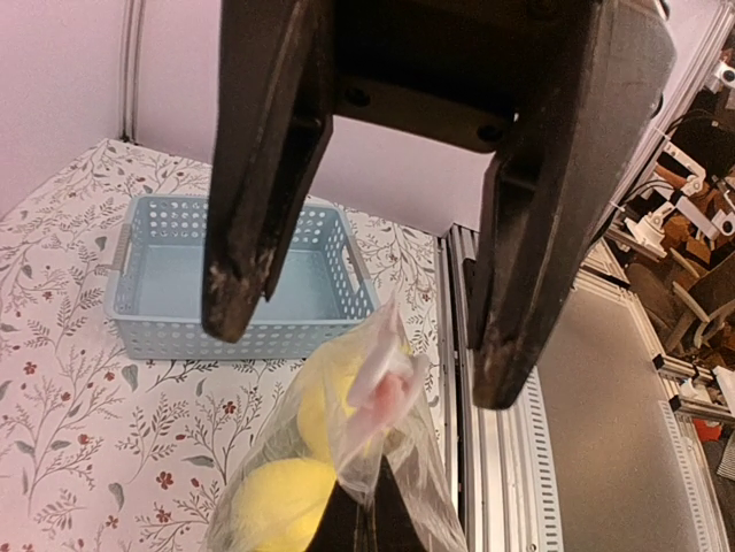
Of the two, the spot at pixel x=264, y=102 and the spot at pixel x=558, y=413, which one is farther back?
When the spot at pixel x=264, y=102 and the spot at pixel x=558, y=413 are compared by camera distance, the farther is the spot at pixel x=558, y=413.
The spot at pixel x=98, y=381 — depth? [cm]
The distance between the lens and the spot at pixel x=98, y=381 is 34.0 cm.
Tell me if the spot at pixel x=168, y=390 is beyond 30 cm from the camera.
yes
Estimate the extra distance from the camera to the spot at pixel x=83, y=261 compared with the spot at pixel x=611, y=104. [cm]
Measured from the camera, the spot at pixel x=83, y=261 sits behind the spot at pixel x=611, y=104 by 38.6 cm.
What distance separates the spot at pixel x=356, y=53 from the camera? [cm]
Along the camera's viewing axis, the spot at pixel x=356, y=53 is 9.4 cm out.
